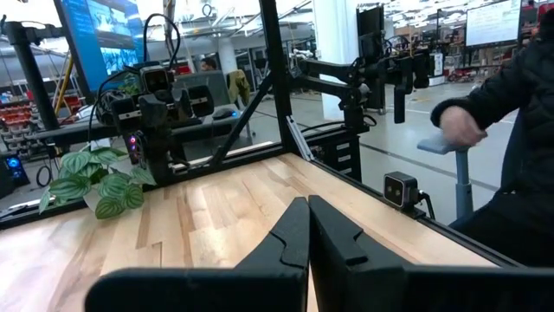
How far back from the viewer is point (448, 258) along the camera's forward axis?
0.325m

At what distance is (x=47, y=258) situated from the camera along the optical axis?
0.474m

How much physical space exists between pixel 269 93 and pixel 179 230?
509 mm

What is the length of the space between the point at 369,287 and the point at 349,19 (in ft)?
15.915

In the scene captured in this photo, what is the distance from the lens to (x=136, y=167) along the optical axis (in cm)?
62.9

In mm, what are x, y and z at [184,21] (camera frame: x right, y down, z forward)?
(-1503, -2176, 4420)

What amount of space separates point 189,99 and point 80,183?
0.927ft

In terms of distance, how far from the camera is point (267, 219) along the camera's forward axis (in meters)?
0.484

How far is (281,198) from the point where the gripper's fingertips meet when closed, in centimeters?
44.7

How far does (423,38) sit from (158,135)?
5301 millimetres

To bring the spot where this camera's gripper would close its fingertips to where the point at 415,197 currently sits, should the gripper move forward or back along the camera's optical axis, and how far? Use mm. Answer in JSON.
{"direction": "forward", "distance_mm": 305}

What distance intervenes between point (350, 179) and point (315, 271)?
0.510 metres

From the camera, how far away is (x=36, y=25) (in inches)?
39.60

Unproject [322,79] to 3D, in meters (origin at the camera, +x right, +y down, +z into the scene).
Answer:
(0.147, -0.271, 0.959)

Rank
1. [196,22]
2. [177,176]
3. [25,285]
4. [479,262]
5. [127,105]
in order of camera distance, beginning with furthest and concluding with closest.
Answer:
[196,22] > [177,176] > [127,105] > [25,285] > [479,262]

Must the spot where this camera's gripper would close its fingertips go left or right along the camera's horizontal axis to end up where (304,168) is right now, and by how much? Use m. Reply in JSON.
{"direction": "right", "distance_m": 0.051}

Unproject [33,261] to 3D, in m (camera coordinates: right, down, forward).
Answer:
(-0.418, 0.174, 0.471)

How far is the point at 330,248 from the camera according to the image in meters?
0.070

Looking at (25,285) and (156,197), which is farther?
(156,197)

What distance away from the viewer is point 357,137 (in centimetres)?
89.5

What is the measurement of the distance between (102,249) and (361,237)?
0.536 m

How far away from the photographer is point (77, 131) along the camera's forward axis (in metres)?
1.094

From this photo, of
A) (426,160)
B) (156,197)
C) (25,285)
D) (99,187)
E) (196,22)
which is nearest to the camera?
(25,285)

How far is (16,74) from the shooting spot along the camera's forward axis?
4.752 metres

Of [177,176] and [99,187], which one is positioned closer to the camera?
[99,187]

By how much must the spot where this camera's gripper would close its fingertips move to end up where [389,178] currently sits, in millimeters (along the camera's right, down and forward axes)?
(163, 13, 333)

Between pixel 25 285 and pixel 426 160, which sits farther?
pixel 426 160
